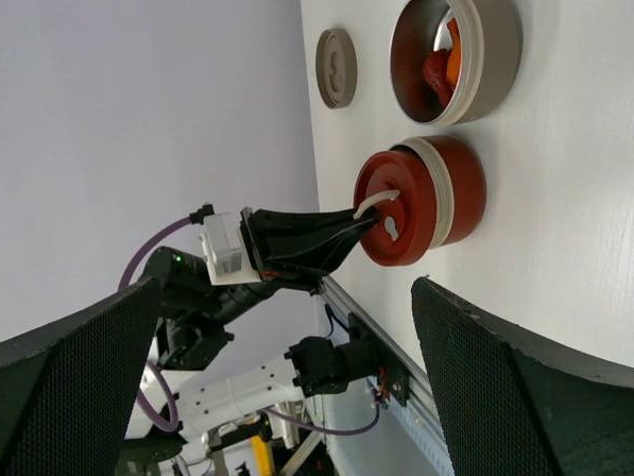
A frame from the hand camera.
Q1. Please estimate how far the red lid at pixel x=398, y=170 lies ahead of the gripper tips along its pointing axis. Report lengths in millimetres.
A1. 207 mm.

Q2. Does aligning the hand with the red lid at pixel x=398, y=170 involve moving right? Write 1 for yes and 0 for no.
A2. 1

